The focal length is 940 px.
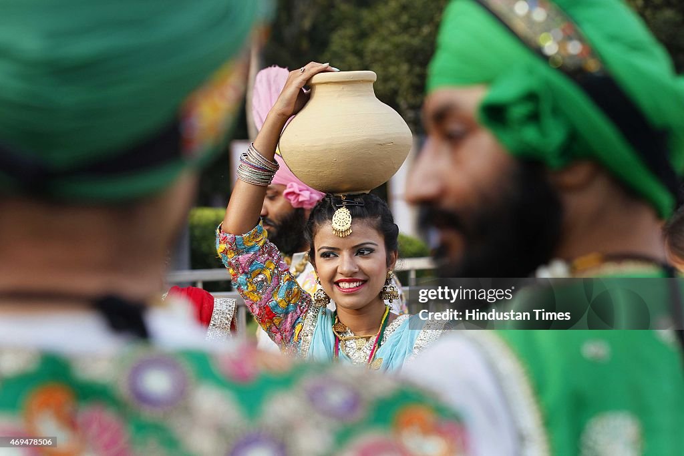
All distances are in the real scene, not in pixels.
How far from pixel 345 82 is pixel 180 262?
251 inches

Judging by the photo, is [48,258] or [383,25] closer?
[48,258]

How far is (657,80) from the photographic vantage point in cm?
141

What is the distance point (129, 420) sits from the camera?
1061 mm

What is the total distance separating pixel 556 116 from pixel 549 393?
41cm

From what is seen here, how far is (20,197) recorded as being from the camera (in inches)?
40.8

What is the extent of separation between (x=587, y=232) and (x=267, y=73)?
3401 mm

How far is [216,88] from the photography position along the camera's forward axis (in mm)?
1126

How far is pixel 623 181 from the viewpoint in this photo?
4.67 feet

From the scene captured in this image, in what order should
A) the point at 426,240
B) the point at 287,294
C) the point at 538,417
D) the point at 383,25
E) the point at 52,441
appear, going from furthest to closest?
1. the point at 383,25
2. the point at 287,294
3. the point at 426,240
4. the point at 538,417
5. the point at 52,441

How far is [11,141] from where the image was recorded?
1.01 m

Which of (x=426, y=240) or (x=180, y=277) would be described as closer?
(x=426, y=240)

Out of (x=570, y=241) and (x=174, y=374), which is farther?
(x=570, y=241)

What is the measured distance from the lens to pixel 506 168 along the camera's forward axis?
1.41 meters

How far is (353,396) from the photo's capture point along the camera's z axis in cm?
115

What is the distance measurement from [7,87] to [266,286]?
280 cm

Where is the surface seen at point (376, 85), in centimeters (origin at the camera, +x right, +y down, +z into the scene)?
(57, -237, 1557)

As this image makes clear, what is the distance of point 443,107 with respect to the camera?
144 centimetres

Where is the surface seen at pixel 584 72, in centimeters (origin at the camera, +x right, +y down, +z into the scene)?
(36, -23, 139)

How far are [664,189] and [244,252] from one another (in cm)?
229

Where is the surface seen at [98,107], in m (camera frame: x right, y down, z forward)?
(-0.26, -0.13, 1.00)

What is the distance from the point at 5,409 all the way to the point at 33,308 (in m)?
0.12

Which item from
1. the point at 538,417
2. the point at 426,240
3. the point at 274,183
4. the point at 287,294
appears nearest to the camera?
the point at 538,417
